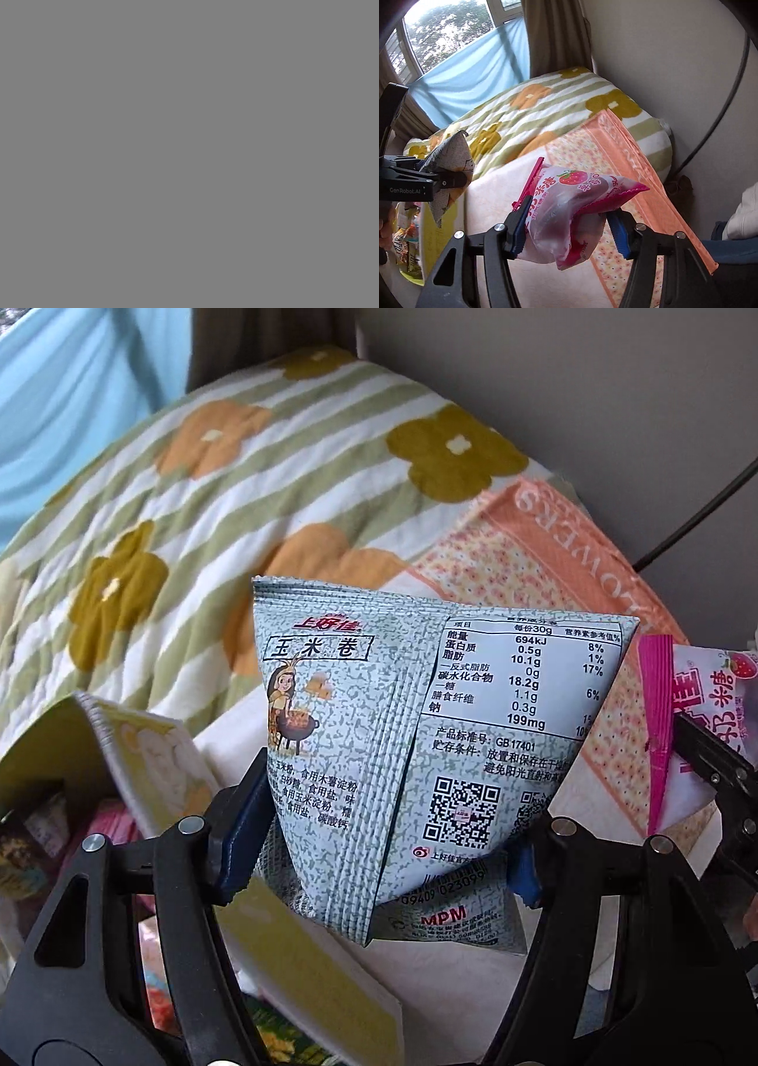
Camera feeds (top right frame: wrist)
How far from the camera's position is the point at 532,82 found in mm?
1006

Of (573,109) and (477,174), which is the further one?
(573,109)

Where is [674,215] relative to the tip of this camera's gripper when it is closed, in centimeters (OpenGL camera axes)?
(15.8, -4.4, -3.5)

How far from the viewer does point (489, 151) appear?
0.685 meters

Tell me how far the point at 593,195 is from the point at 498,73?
1.548m

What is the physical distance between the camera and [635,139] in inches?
21.64

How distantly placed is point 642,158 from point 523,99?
89.2 centimetres

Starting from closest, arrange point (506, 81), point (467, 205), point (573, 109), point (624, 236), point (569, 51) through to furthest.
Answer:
point (624, 236) < point (467, 205) < point (573, 109) < point (569, 51) < point (506, 81)

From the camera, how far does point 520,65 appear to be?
3.811 ft

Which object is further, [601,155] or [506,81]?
[506,81]

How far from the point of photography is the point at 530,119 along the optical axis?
2.461 feet

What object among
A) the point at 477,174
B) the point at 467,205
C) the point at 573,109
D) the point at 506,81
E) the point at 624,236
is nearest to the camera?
the point at 624,236

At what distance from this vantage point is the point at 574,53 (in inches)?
42.02

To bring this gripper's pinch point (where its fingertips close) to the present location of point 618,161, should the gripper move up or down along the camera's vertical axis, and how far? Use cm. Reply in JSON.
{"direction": "up", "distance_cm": 3.9}

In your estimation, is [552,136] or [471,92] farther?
[471,92]

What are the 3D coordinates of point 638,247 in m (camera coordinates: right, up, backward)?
(0.037, -0.046, -0.062)

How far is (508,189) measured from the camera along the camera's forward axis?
0.314 metres

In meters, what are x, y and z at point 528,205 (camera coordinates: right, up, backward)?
(-0.028, -0.030, -0.098)

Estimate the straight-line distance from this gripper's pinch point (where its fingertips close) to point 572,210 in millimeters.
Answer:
52

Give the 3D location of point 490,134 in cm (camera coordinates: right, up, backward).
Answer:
(-45.9, 16.1, -76.1)

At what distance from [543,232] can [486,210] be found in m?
0.289

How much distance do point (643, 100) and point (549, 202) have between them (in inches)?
38.24

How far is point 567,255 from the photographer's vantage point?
8.0cm

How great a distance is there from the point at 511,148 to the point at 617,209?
24.76 inches

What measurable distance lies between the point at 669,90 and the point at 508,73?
138.3 centimetres

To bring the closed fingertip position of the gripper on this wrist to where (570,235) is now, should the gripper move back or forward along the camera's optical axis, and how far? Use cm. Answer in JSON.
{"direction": "back", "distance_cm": 5.0}

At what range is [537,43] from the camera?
3.004ft
